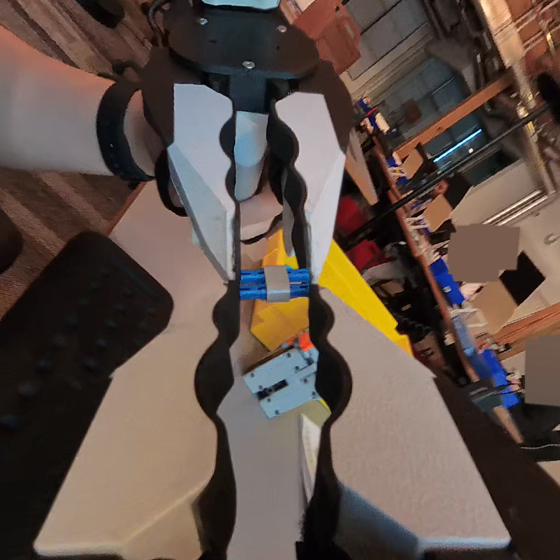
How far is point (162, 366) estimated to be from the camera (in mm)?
96

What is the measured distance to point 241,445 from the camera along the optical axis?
0.407 meters

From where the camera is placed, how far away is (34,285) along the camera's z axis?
314 mm

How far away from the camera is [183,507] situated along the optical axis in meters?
0.065

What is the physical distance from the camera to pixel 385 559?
5.9 cm

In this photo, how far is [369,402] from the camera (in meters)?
0.086

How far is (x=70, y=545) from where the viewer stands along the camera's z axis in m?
0.060

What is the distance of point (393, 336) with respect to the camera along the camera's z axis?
2.500ft

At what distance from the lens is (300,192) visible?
17.8 centimetres
